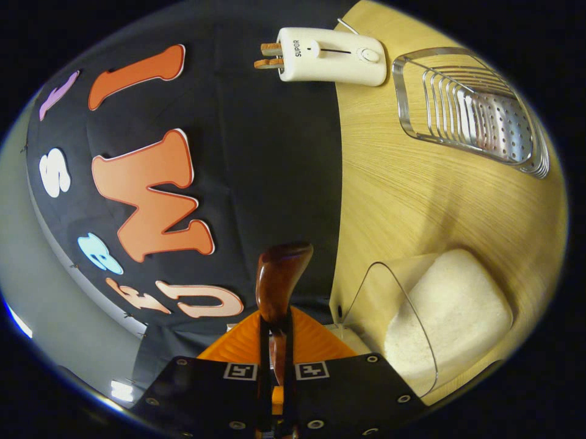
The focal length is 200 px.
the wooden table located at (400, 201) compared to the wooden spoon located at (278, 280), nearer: The wooden spoon
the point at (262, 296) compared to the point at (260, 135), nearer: The point at (262, 296)
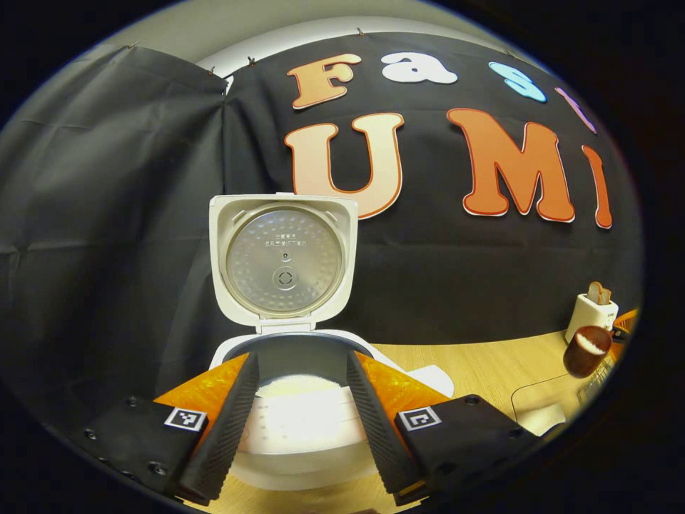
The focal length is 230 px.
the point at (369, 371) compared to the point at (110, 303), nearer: The point at (369, 371)
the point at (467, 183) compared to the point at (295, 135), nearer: The point at (467, 183)
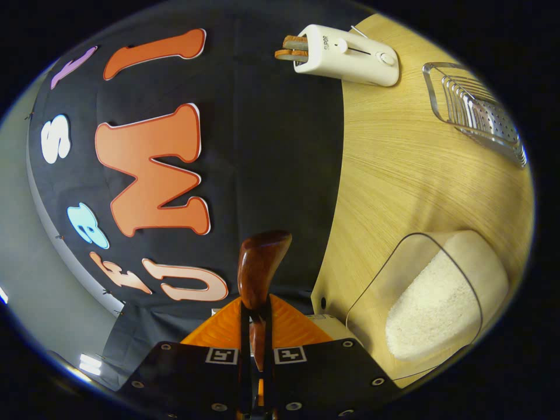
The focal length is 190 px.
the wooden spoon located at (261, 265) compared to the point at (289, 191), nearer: The wooden spoon located at (261, 265)
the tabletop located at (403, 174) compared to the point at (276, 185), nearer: The tabletop located at (403, 174)
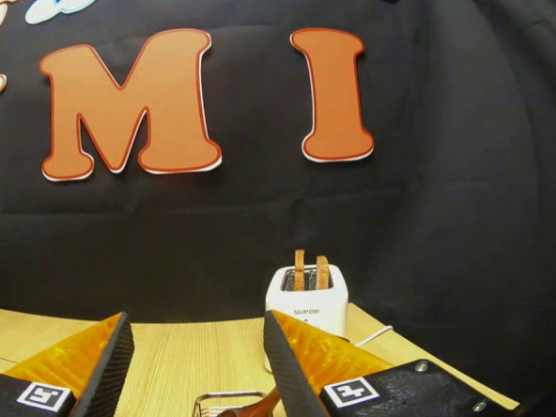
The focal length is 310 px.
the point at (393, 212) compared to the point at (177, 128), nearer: The point at (177, 128)
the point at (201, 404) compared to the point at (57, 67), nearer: The point at (201, 404)
